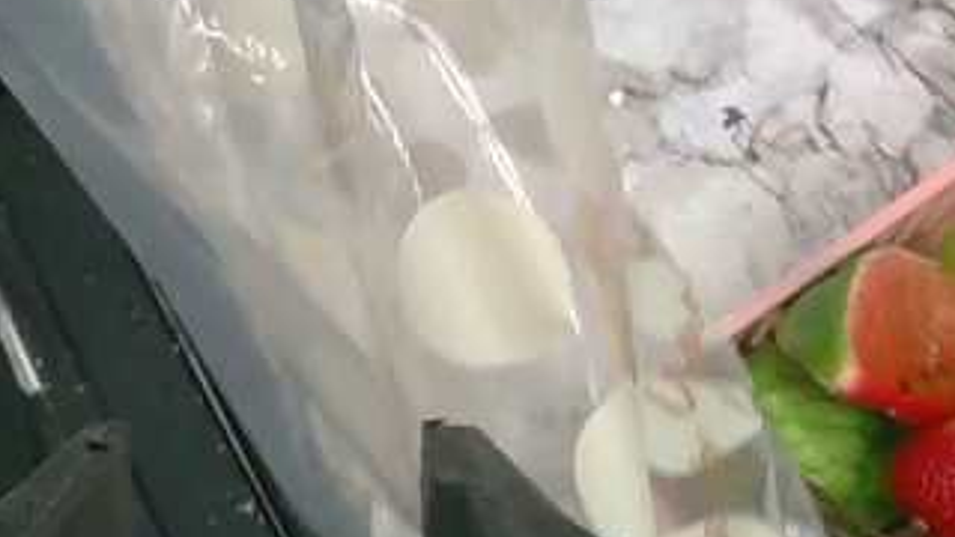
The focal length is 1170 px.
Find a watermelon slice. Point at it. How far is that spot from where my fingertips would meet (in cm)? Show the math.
Where the fingertips would meet: at (285, 448), depth ≈ 14.9 cm
Watermelon slice: at (875, 332), depth ≈ 33.5 cm
Ahead = object depth - fingertip depth = 33.5 - 14.9 = 18.6 cm
Right of the fingertips ≈ 16.2 cm
Down from the fingertips ≈ -0.9 cm
Straight-line distance = √(ahead² + right² + down²) = √(18.6² + 16.2² + (-0.9)²) = 24.7 cm
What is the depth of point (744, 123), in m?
0.460
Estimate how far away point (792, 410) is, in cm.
36.4
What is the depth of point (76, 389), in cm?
50.5
